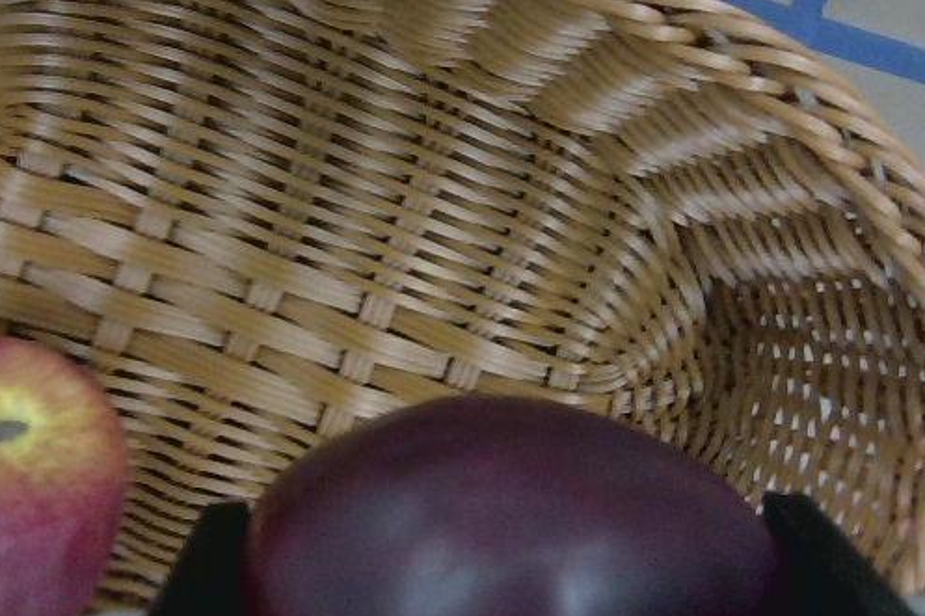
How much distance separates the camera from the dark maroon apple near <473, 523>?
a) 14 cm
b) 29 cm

a) 14 cm

